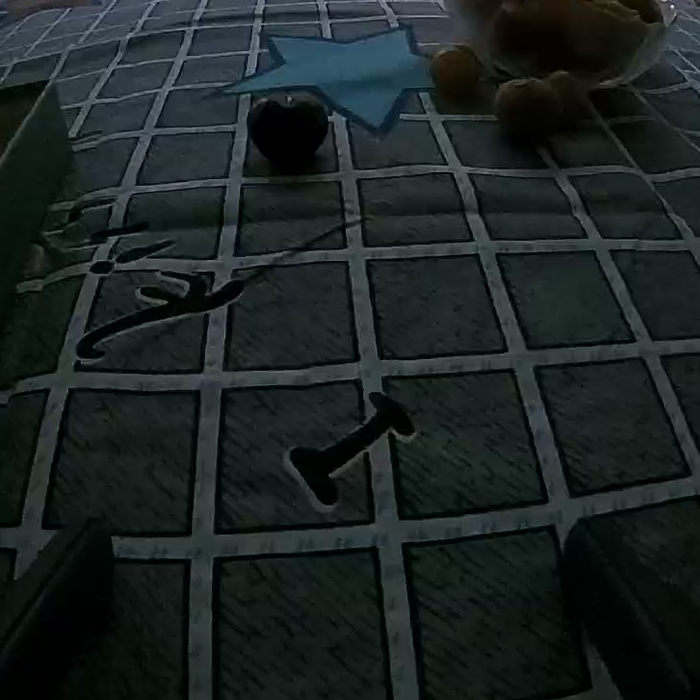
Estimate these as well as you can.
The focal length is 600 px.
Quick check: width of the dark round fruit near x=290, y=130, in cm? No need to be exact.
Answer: 3 cm
